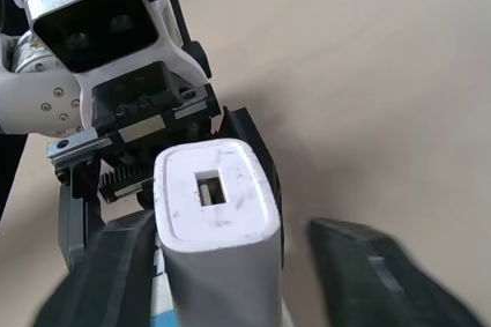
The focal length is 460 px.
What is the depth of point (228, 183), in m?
0.100
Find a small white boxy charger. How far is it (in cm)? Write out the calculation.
Pixel: (218, 229)
Edges: (168, 277), (281, 258)
Apparent size = √((281 - 168)² + (277 - 258)²) = 115 px
Actual size ≈ 2.3 cm
Depth = focal length · actual size / apparent size = 460 · 2.3 / 115 = 9.2 cm
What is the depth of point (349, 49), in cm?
32.0
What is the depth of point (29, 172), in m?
0.398
